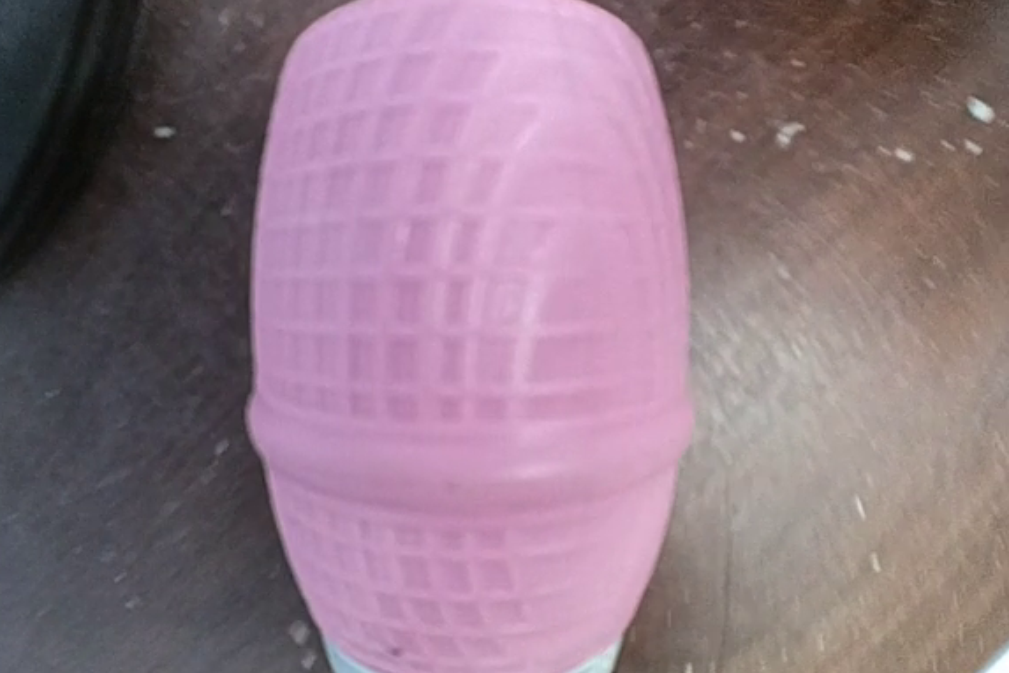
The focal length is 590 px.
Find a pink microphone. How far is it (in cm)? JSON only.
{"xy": [471, 409], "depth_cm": 4.3}
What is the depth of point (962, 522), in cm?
9.0
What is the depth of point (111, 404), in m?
0.10
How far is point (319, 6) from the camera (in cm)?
8.0
